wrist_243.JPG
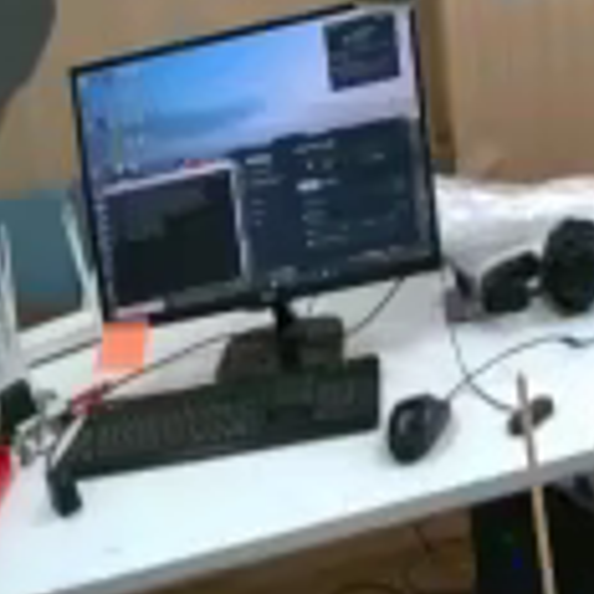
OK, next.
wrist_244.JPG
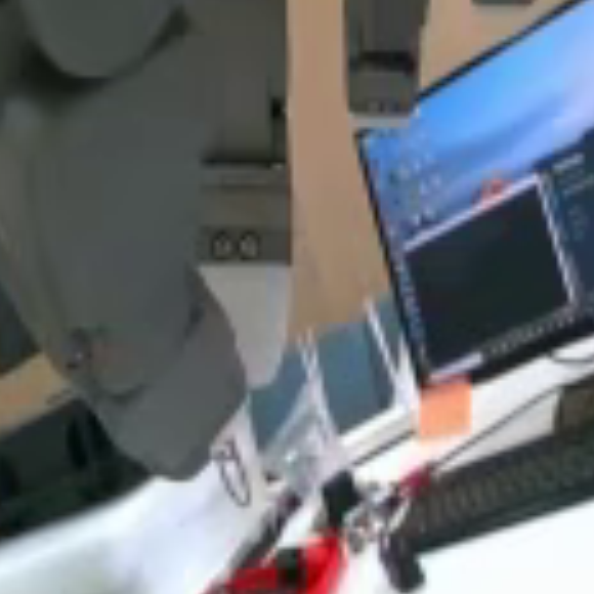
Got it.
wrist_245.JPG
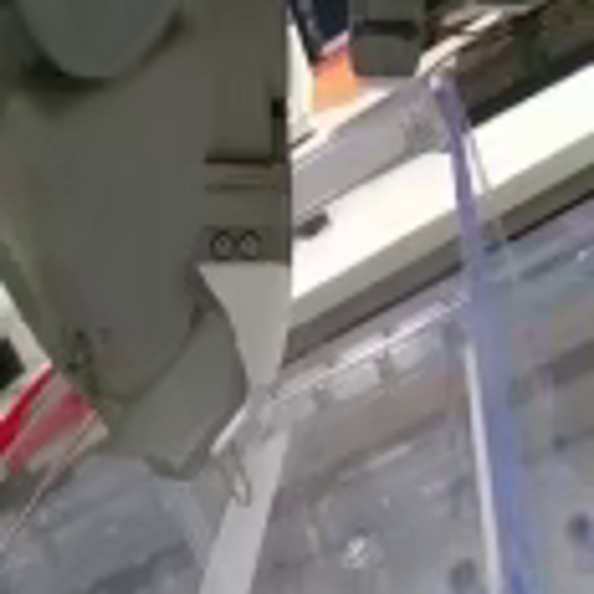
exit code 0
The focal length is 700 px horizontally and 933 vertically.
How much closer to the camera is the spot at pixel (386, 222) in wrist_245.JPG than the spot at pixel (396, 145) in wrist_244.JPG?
45.7 centimeters

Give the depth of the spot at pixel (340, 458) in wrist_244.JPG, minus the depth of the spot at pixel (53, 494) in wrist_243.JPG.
23.5 centimeters

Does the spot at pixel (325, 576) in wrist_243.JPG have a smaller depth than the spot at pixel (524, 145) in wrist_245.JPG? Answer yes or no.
no

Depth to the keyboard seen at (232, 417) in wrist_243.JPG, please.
97.7 centimeters

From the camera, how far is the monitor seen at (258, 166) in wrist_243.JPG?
108.5 centimeters

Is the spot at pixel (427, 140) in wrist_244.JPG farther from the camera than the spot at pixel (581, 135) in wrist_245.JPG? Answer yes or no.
yes

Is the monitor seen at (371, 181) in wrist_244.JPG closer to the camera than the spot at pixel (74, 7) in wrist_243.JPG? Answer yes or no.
yes

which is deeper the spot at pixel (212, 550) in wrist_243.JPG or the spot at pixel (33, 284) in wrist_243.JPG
the spot at pixel (33, 284) in wrist_243.JPG

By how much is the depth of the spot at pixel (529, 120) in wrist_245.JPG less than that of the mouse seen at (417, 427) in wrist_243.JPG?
22.5 centimeters

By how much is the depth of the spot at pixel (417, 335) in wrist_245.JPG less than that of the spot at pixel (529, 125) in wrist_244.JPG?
67.2 centimeters

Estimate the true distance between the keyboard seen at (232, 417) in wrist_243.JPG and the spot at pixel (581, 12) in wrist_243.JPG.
211.7 centimeters

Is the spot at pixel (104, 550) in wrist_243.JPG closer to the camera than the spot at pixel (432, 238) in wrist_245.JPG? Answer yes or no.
no

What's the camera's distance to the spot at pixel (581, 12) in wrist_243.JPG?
249.8 centimeters

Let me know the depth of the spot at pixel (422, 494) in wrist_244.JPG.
91.6 centimeters

